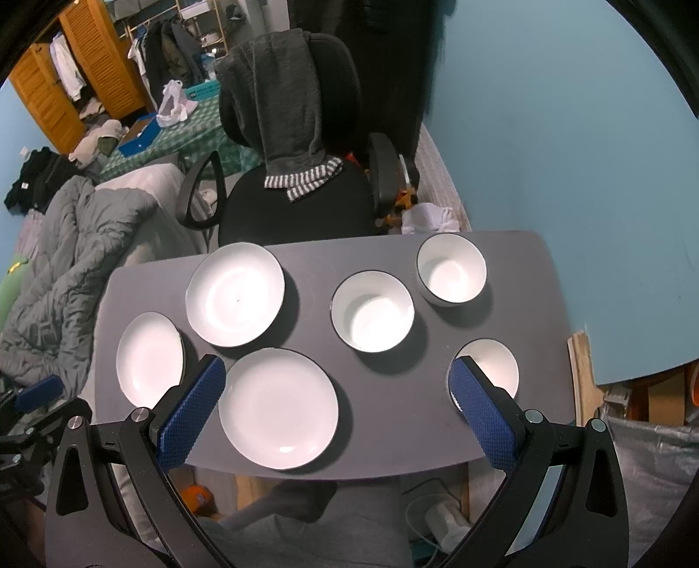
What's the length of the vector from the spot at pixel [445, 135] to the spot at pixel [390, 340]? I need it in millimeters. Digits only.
782
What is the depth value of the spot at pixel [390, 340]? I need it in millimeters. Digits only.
363
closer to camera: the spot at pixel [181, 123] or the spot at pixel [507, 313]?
spot at pixel [507, 313]
